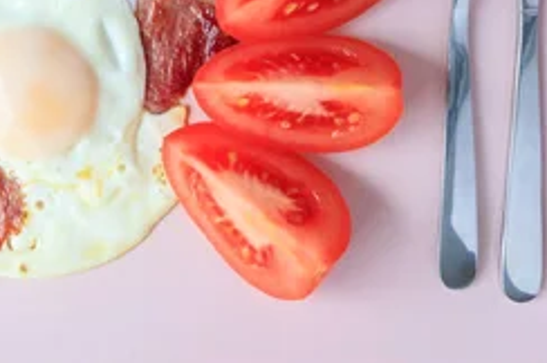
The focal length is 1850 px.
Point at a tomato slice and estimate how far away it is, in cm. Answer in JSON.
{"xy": [303, 92], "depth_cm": 56.7}
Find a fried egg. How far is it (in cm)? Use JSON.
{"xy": [28, 59], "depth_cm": 57.2}
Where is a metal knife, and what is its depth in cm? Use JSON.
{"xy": [527, 75], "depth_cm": 58.9}
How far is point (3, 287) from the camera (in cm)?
58.9
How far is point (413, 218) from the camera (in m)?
0.592
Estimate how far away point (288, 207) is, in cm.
56.9
